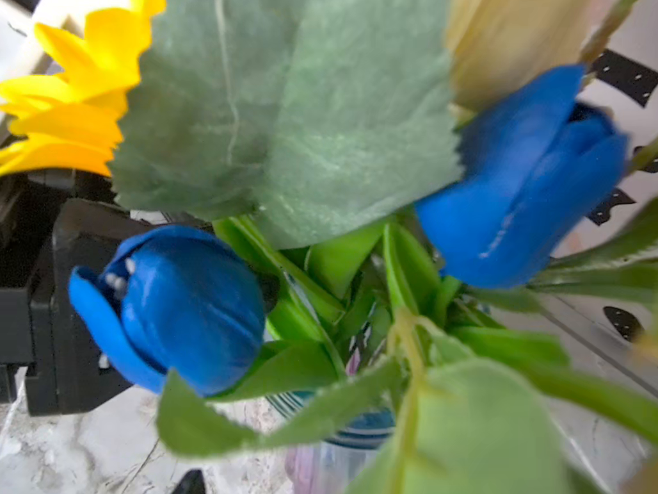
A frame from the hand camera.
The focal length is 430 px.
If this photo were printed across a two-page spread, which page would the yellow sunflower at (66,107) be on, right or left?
left

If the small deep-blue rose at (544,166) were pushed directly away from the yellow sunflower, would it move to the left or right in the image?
right

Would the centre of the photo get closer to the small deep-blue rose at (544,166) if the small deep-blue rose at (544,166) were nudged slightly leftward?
yes

